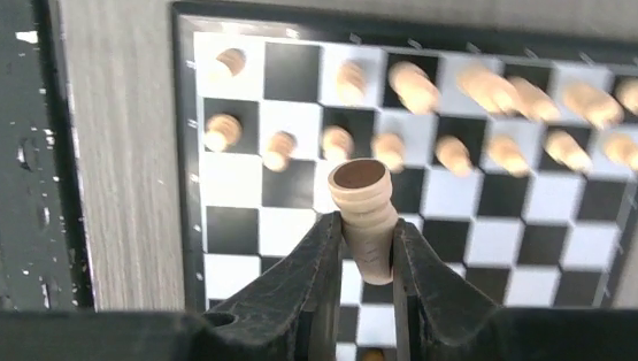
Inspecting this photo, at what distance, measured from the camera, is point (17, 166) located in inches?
12.10

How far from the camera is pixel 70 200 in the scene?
0.321 meters

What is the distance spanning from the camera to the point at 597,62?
252 mm

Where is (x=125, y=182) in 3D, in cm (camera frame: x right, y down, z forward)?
(-11.3, 0.1, 30.9)

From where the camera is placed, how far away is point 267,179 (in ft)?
0.942

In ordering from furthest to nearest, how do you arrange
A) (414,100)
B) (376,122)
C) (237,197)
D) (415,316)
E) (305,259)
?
1. (237,197)
2. (376,122)
3. (414,100)
4. (305,259)
5. (415,316)

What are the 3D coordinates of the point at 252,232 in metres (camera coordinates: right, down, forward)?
(-0.038, 0.031, 0.300)

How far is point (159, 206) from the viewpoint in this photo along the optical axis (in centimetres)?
31.4

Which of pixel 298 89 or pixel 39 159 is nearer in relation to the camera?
pixel 298 89

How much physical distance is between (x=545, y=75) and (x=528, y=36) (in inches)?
0.91

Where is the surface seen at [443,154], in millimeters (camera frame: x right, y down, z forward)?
(69, -14, 270)

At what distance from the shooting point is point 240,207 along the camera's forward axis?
29.4cm

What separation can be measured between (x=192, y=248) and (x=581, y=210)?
23.5cm

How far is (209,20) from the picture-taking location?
25.5cm

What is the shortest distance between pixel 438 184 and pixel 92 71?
0.202 m

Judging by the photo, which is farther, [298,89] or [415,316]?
[298,89]

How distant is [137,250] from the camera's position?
327mm

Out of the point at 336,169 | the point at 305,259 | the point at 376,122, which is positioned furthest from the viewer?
the point at 376,122

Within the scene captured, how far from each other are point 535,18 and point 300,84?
5.29 inches

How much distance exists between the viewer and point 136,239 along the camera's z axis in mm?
324

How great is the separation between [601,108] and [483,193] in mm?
83

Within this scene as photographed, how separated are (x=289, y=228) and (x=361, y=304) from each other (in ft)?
0.229
